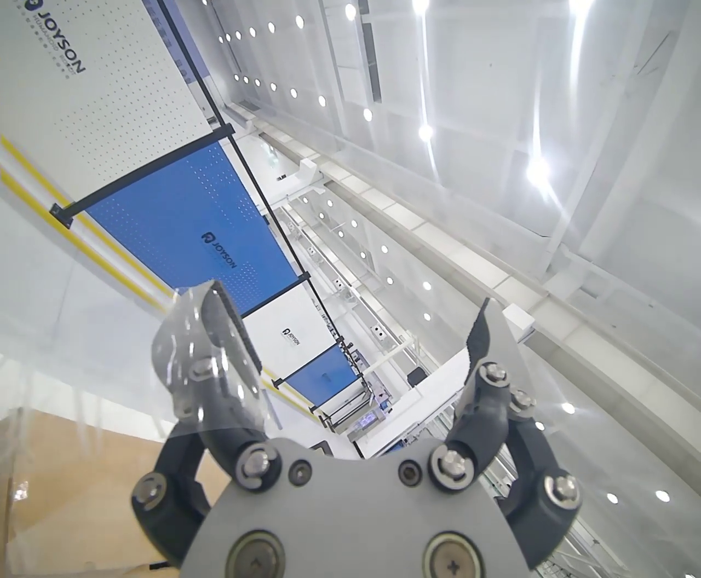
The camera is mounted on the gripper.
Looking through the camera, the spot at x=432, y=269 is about 7.36m away.
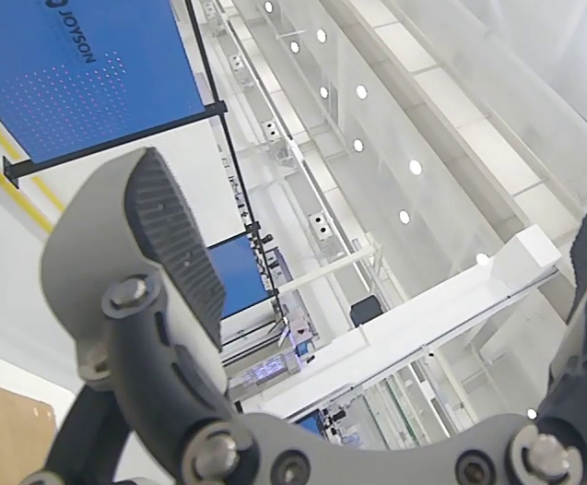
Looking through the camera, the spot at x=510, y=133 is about 6.61m away.
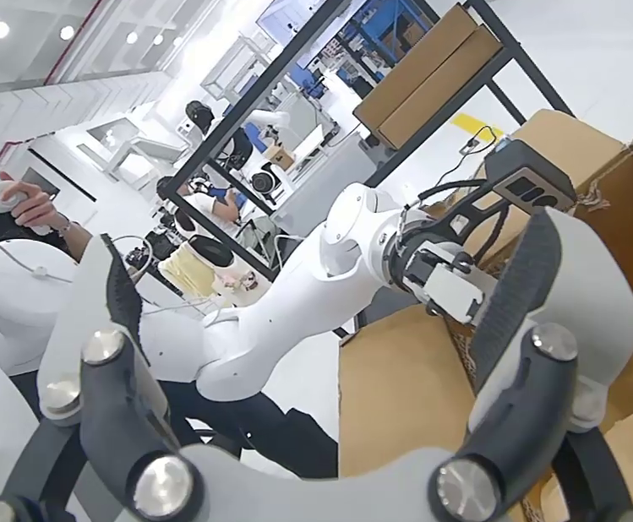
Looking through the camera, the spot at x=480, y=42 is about 0.75m away.
